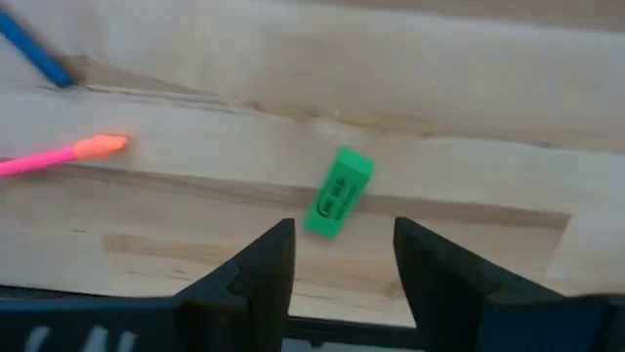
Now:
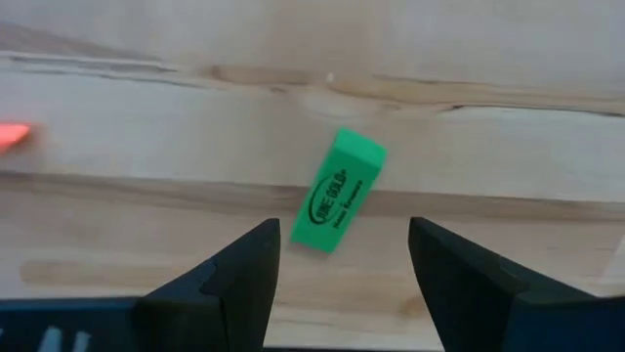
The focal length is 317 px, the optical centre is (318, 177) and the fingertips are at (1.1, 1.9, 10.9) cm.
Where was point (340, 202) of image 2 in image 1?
[340, 200]
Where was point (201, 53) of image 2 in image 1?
[248, 92]
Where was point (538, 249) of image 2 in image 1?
[497, 245]
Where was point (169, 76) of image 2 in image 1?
[224, 107]
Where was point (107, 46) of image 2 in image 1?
[186, 85]
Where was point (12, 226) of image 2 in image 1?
[105, 208]
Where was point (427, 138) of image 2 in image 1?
[407, 157]
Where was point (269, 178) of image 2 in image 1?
[289, 181]
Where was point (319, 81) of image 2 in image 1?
[329, 114]
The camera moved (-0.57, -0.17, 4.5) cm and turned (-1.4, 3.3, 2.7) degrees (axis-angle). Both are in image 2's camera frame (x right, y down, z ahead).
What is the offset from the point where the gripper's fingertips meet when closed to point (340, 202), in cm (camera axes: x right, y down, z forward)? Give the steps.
Same point in image 1: (340, 200)
Lens distortion: small
With the camera's turn undone = (340, 200) rotated by (1.4, -3.3, -2.7) degrees = (323, 192)
Shift in x = 323 - 340 = -17 px
Pixels from centre = 323 - 318 = 5 px
Depth = (focal length · move right - pixels from centre · move ahead) / shift = (317 · (-0.57) - 5 · 4.5) / (-17) = (-180.69 - 22.5) / (-17) = -203.19 / (-17) = 12.0 cm
Right of the camera = (x - centre x) · depth / focal length = (340 - 318) · 12.0 / 317 = 0.8 cm
Down from the camera = (y - centre y) · depth / focal length = (202 - 177) · 12.0 / 317 = 0.9 cm
From the fingertips = (right, down, depth) - fingertips = (0.8, 0.9, 12.0) - (1.1, 1.9, 10.9) = (-0.3, -1.0, 1.1) cm
Between the fingers? maybe
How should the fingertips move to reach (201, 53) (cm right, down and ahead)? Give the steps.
Same point in image 1: (248, 92)
Lens distortion: small
With the camera's turn undone = (248, 92) rotated by (1.4, -3.3, -2.7) degrees = (224, 86)
Shift in y = 86 - 53 = 33 px
Pixels from centre = 86 - 177 = -91 px
Depth = (focal length · move down - pixels from centre · move ahead) / shift = (317 · (-0.17) - (-91) · 4.5) / 33 = (-53.89 - (-409.5)) / 33 = 355.61 / 33 = 10.8 cm
Right of the camera = (x - centre x) · depth / focal length = (201 - 318) · 10.8 / 317 = -4.0 cm
Down from the camera = (y - centre y) · depth / focal length = (53 - 177) · 10.8 / 317 = -4.2 cm
From the fingertips = (right, down, depth) - fingertips = (-4.0, -4.2, 10.8) - (1.1, 1.9, 10.9) = (-5.1, -6.1, -0.1) cm
Between the fingers? no
